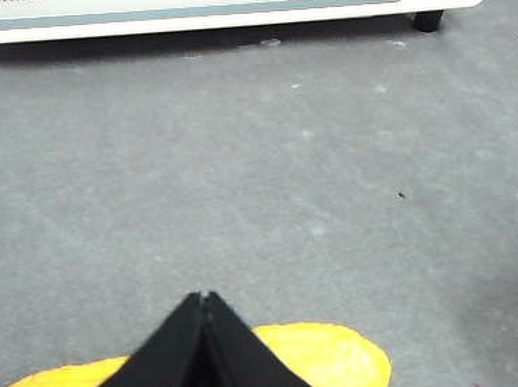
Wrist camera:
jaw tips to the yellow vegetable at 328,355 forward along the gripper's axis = 6.6 centimeters.
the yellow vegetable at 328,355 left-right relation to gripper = Right.
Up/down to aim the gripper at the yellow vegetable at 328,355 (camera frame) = Down.
